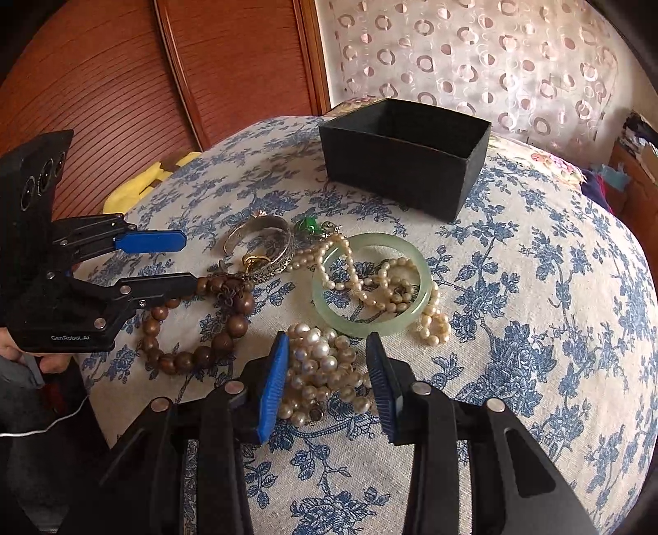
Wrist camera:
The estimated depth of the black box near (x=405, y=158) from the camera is 163 mm.
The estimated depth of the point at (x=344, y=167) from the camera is 210 mm.
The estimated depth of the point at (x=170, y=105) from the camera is 603 mm.
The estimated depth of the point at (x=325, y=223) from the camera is 191 mm.
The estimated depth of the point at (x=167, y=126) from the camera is 639 mm.
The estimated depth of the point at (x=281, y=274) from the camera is 171 mm.
